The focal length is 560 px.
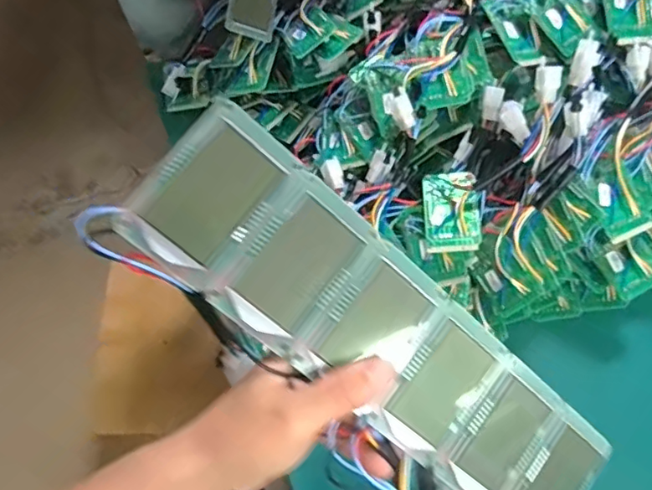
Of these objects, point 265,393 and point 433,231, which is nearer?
point 265,393

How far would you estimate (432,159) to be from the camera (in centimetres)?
56.7

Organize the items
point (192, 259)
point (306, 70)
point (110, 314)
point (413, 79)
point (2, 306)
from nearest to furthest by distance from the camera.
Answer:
point (192, 259)
point (413, 79)
point (306, 70)
point (110, 314)
point (2, 306)

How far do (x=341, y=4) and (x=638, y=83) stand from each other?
1.047 feet

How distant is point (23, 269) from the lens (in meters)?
1.456

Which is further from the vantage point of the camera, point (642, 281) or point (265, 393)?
point (642, 281)

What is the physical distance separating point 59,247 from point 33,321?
198 millimetres

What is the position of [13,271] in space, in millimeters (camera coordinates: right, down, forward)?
(-784, 69, 1456)

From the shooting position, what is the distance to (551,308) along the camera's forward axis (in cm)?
55.6

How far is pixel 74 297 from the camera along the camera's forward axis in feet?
4.866

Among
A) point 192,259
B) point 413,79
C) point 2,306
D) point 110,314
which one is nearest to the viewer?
point 192,259

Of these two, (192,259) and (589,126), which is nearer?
(192,259)

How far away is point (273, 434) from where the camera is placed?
24.6 cm

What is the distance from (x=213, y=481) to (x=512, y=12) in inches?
19.28

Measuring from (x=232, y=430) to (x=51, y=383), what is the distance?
1.409m

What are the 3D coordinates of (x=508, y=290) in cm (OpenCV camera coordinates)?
(17.0, 4.2, 51.1)

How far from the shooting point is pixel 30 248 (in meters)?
1.461

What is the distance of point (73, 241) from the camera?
1491 millimetres

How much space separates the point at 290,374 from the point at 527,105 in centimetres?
40.1

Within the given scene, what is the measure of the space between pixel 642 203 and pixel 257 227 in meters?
0.409

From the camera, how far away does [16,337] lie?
1459 mm

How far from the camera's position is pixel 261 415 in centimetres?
25.1

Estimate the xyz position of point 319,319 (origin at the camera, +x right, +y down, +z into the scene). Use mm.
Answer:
(-3, 35, 263)
